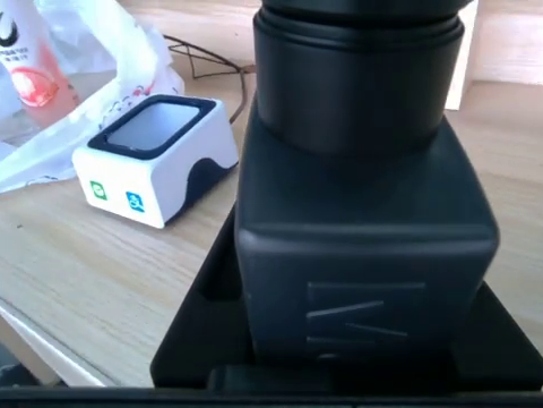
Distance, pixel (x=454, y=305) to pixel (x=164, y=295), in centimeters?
22.9 cm
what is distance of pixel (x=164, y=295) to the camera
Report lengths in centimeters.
25.8 cm
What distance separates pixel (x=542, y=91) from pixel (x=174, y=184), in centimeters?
40.5 cm
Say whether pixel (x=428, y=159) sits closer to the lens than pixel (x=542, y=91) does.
yes
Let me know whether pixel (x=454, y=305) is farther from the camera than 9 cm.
no
